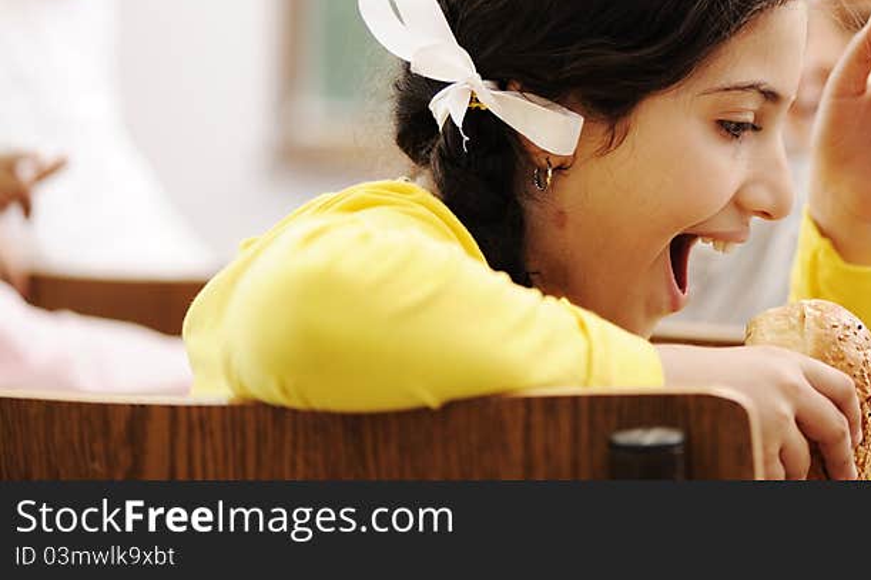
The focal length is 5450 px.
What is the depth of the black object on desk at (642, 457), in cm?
267.2
